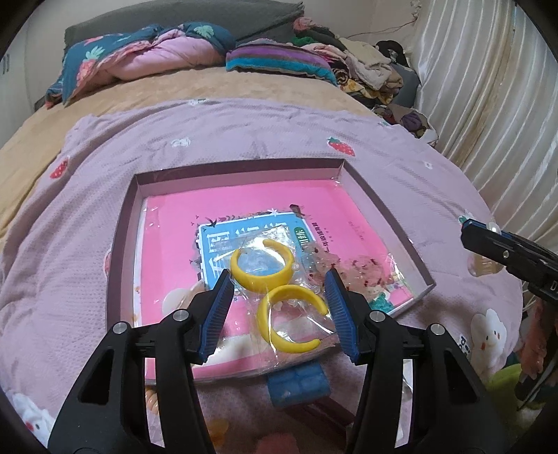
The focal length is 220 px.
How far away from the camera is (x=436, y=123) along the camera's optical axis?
1.279 metres

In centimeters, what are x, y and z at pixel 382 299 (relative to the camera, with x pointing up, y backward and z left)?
(-8.3, -20.4, -11.3)

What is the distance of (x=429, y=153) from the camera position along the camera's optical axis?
0.534m

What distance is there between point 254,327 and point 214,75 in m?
0.964

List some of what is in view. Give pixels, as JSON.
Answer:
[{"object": "bagged yellow earrings", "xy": [276, 290]}]

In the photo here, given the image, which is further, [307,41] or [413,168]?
[307,41]

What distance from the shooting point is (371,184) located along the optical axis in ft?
1.122

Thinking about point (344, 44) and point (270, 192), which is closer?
point (270, 192)

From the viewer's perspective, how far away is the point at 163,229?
218 mm

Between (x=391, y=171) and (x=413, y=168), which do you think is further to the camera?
(x=413, y=168)

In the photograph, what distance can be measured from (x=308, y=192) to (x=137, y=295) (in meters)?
0.250

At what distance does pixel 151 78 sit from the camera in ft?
2.346

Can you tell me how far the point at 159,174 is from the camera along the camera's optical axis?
233 millimetres

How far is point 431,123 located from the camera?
1.325 m

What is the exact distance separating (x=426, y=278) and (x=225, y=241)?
22.8 centimetres

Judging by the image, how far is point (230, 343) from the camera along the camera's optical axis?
0.155 metres

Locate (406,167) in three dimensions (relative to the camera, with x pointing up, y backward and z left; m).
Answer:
(0.127, -0.418, -0.294)

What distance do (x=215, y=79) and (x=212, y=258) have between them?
0.809m
